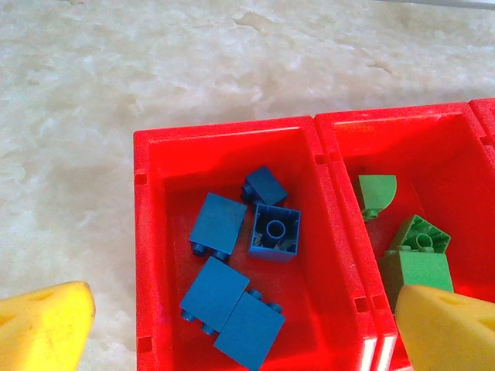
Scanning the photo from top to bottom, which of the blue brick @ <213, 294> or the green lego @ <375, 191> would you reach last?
the blue brick
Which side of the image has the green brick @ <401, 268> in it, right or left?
right
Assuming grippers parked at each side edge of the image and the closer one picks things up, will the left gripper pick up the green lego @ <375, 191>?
no
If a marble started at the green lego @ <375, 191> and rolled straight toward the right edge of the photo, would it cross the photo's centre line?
no
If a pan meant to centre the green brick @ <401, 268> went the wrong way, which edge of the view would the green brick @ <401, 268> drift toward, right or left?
right
